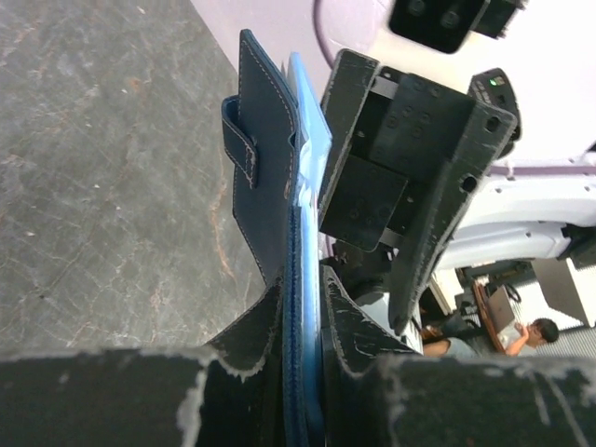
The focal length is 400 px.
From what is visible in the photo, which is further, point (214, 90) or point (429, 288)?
point (429, 288)

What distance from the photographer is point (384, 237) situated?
0.24m

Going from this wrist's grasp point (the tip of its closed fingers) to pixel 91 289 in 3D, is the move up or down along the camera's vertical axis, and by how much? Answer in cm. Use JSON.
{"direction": "down", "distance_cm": 2.8}

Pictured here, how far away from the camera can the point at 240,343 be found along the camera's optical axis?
0.08 metres

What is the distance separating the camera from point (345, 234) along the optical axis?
240mm

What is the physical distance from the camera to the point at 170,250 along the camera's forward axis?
0.38 m

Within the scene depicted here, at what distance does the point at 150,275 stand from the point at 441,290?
1.27 metres

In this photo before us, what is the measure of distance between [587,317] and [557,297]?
9.9 centimetres

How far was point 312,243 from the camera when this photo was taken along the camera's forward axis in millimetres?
101

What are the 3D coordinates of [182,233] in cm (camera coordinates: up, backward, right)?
(-1.0, -39.8, -11.3)

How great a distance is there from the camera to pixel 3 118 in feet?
0.93

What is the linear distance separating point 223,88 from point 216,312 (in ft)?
1.14

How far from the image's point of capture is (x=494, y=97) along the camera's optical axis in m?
0.27

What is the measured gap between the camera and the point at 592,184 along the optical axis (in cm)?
36.8

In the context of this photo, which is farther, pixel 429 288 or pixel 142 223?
pixel 429 288

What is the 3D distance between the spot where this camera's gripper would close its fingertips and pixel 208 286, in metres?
0.27

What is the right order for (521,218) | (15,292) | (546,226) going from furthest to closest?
(546,226)
(521,218)
(15,292)

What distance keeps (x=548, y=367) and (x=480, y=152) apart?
0.18m

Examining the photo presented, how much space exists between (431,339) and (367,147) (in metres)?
3.43

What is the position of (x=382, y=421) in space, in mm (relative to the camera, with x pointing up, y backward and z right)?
(-15, -31, 7)

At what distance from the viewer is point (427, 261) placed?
0.573 feet

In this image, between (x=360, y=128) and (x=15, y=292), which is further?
(x=15, y=292)

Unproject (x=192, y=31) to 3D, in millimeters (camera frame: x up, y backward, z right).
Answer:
(272, -572, -149)

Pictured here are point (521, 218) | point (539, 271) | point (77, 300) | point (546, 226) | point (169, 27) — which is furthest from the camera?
point (539, 271)

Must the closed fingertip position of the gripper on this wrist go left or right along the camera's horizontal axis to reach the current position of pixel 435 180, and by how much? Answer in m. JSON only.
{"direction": "right", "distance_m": 0.067}

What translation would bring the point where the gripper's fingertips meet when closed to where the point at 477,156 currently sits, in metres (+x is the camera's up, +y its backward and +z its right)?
(0.051, -0.044, 0.085)

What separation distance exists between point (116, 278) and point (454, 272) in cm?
137.8
